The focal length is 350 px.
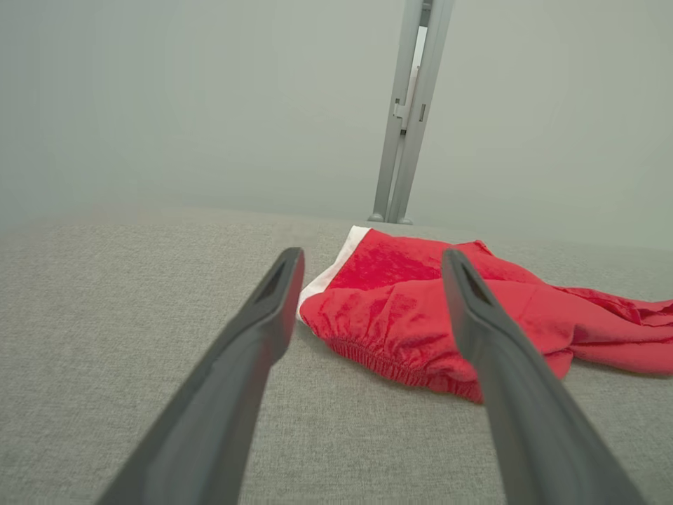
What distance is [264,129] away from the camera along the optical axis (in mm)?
714

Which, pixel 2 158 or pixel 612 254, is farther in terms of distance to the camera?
pixel 2 158

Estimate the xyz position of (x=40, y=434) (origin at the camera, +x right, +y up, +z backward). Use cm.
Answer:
(-16.9, -10.4, -20.1)

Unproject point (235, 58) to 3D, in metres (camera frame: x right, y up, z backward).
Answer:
(-0.190, 0.368, -0.645)

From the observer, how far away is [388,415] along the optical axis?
22.6 centimetres

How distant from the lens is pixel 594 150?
0.74 meters

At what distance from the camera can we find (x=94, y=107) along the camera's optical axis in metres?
0.68

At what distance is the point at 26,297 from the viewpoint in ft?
0.96

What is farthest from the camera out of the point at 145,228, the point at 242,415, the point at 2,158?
the point at 2,158

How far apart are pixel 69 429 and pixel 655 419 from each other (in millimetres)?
398

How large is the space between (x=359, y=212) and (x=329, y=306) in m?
0.58

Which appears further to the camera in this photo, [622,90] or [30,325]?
[622,90]

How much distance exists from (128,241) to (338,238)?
0.23 meters

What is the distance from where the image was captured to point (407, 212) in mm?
813

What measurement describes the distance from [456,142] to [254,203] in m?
0.47

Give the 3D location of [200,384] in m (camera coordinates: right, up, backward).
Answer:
(-0.025, -0.024, -0.065)

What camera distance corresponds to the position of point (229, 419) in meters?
0.06

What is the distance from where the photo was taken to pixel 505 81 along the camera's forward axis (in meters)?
0.67

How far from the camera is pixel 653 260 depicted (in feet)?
1.59

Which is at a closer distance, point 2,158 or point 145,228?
point 145,228

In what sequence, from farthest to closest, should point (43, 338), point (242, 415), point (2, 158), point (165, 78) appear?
point (2, 158), point (165, 78), point (43, 338), point (242, 415)

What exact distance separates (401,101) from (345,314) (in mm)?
583

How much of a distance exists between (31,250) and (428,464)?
1.356ft
